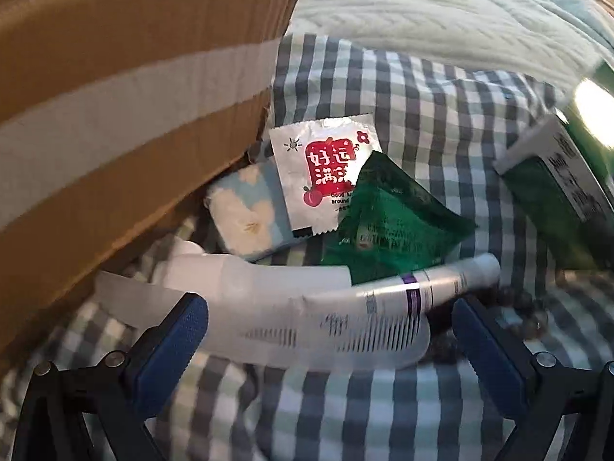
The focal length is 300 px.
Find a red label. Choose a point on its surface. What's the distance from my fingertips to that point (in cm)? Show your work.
Where the fingertips would meet: at (329, 289), depth ≈ 13.1 cm
Red label: at (324, 176), depth ≈ 15.7 cm
Ahead = object depth - fingertip depth = 15.7 - 13.1 = 2.6 cm
Right of the fingertips ≈ -0.2 cm
Down from the fingertips ≈ -5.4 cm
Total distance = √(ahead² + right² + down²) = √(2.6² + (-0.2)² + (-5.4)²) = 6.0 cm
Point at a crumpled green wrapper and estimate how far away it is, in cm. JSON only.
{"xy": [393, 224], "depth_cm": 14.6}
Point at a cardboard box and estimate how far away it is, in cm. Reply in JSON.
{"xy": [100, 113], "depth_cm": 6.8}
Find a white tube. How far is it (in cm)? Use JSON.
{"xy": [341, 316], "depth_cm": 12.2}
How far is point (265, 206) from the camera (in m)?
0.160
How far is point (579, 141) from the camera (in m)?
0.093
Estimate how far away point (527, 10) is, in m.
0.332
